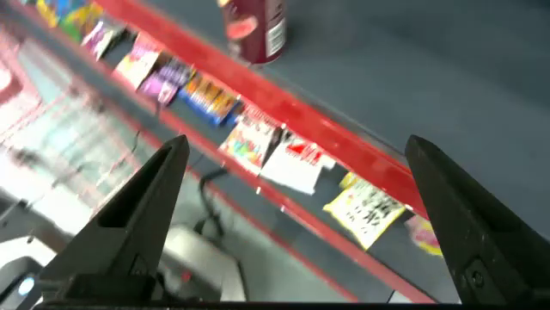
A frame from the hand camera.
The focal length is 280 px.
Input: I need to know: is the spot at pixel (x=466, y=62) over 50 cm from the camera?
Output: No.
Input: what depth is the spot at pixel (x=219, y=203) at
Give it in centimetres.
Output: 111.7 cm.
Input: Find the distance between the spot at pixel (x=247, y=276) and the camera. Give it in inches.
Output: 41.5 in.
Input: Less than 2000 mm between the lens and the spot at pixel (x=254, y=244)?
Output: Yes.
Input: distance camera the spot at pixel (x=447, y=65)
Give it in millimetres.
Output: 315 mm.
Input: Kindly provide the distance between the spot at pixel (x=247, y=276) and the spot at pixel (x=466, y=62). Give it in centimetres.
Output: 97.4 cm.
